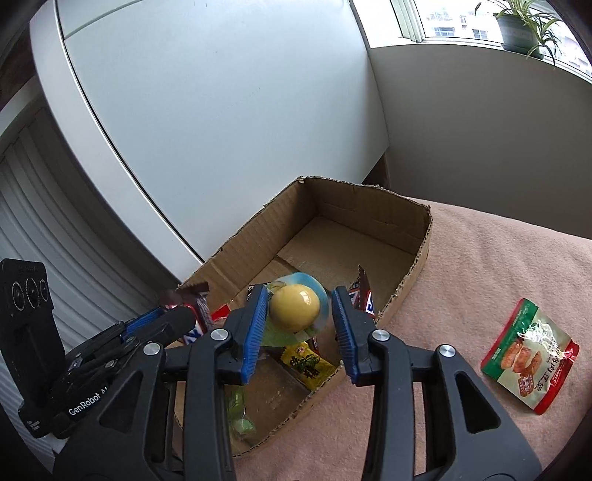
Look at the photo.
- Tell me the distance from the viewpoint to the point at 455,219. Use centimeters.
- around 21.7 cm
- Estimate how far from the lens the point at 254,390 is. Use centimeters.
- around 16.6 cm
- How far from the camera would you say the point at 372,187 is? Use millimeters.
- around 202 mm
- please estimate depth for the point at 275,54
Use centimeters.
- around 27.9 cm
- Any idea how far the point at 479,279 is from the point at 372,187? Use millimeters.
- around 140 mm
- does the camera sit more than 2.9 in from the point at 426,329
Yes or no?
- yes
